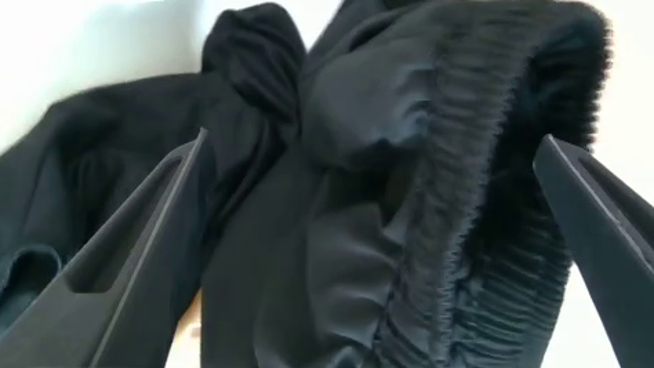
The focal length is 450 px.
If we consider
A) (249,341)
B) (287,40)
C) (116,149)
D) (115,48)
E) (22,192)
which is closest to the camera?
(249,341)

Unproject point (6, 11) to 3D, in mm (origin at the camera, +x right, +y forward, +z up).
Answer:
(-251, 357, 135)

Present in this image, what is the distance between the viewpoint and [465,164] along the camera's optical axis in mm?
150

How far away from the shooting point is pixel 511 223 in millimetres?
170

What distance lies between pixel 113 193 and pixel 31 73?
0.437 ft

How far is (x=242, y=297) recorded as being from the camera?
29.8 centimetres

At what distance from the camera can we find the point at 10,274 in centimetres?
29.8

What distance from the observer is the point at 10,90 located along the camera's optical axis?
375 millimetres

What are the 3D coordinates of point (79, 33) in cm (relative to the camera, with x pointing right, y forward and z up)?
(-22.8, 42.0, 13.9)

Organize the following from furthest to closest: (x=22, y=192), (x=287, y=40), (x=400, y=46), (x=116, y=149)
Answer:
(x=287, y=40)
(x=116, y=149)
(x=22, y=192)
(x=400, y=46)

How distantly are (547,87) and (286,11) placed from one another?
0.432 meters

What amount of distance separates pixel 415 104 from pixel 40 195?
0.918 ft

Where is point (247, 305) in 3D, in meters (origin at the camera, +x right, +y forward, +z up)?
(-0.050, 0.290, -0.077)

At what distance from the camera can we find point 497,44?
14.6cm

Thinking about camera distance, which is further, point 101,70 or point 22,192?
point 101,70

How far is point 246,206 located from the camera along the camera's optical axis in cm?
39.4

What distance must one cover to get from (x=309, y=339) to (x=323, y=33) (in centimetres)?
38.8

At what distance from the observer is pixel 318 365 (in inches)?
8.41

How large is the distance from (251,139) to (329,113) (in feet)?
0.734

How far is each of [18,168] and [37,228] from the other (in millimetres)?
54

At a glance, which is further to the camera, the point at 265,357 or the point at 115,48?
the point at 115,48

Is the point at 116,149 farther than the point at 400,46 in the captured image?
Yes

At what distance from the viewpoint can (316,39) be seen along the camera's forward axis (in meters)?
0.529
